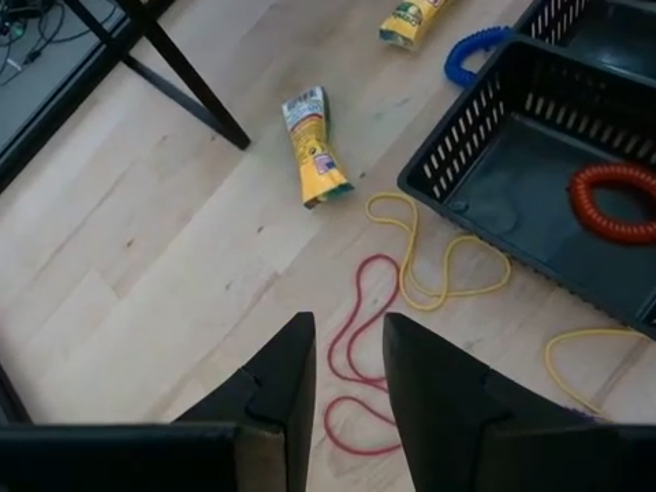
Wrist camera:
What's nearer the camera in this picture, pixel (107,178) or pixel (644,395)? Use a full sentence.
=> Looking at pixel (107,178) and pixel (644,395), the camera sits closer to pixel (644,395).
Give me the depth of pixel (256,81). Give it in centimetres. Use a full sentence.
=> In this image, the depth of pixel (256,81) is roughly 38.0 centimeters.
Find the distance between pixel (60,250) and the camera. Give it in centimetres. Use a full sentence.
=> The camera's distance to pixel (60,250) comes out to 38.7 centimeters.
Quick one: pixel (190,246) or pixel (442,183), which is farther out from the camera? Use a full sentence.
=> Between pixel (442,183) and pixel (190,246), the more distant from the lens is pixel (190,246).
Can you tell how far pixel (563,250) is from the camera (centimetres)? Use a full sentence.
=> The camera's distance to pixel (563,250) comes out to 26.1 centimeters.
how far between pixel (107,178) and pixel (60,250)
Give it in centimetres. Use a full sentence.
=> The 3D distance between pixel (107,178) and pixel (60,250) comes to 7.8 centimeters.
